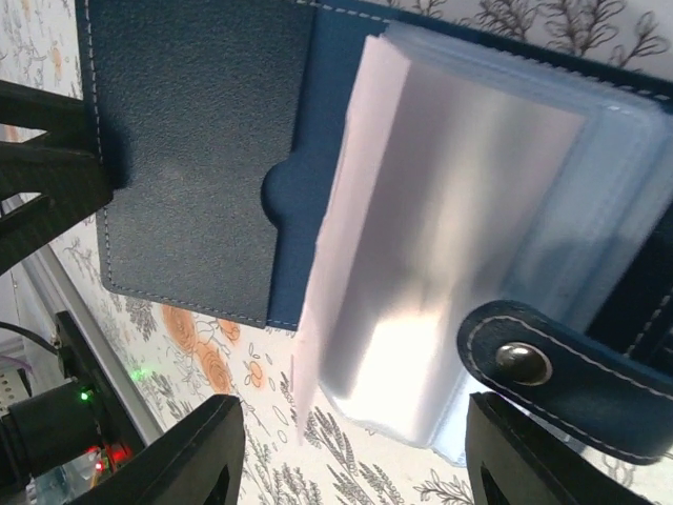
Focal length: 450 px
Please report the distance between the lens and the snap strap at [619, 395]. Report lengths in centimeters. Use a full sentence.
In this image, the depth of the snap strap at [619, 395] is roughly 7.5 centimeters.
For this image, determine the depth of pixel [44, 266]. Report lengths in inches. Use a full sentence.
Along the camera's viewing axis, pixel [44, 266] is 18.3 inches out.
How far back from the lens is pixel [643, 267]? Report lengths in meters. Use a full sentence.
The camera is separated from pixel [643, 267] by 0.081 meters.
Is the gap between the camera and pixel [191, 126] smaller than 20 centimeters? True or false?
true
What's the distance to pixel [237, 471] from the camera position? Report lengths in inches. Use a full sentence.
Pixel [237, 471] has a depth from the camera of 3.6 inches.
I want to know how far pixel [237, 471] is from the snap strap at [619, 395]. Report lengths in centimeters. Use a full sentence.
Between pixel [237, 471] and the snap strap at [619, 395], the distance is 7.3 centimeters.
